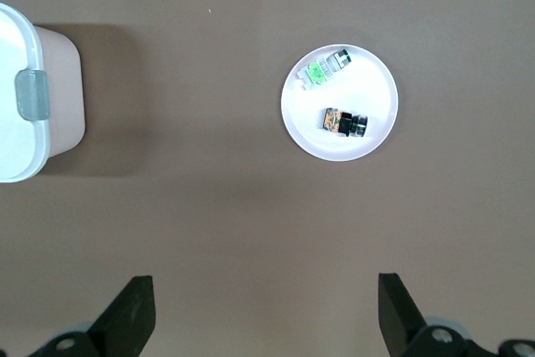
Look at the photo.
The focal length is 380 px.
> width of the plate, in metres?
about 0.185 meters
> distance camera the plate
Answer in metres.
about 0.612 meters
